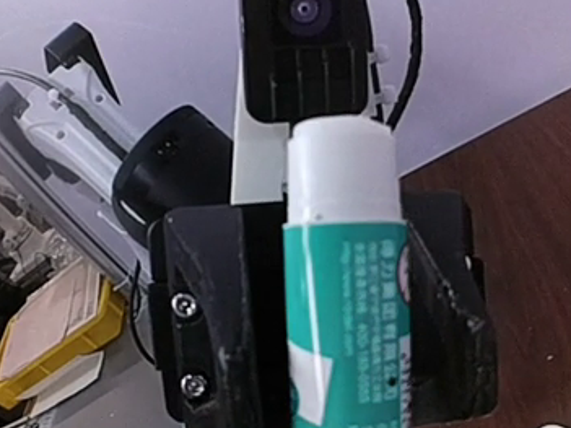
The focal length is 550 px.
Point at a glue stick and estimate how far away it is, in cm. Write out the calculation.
Location: (344, 230)
Edges: (290, 358), (409, 353)
Size in the image = sqrt((409 - 290)**2 + (358 - 353)**2) = 119 px
Actual size ~ 1.7 cm
Depth = focal length * actual size / size in the image = 550 * 1.7 / 119 = 7.9 cm
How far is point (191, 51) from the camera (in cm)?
67.1
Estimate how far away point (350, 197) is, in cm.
7.8
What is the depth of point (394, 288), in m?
0.079
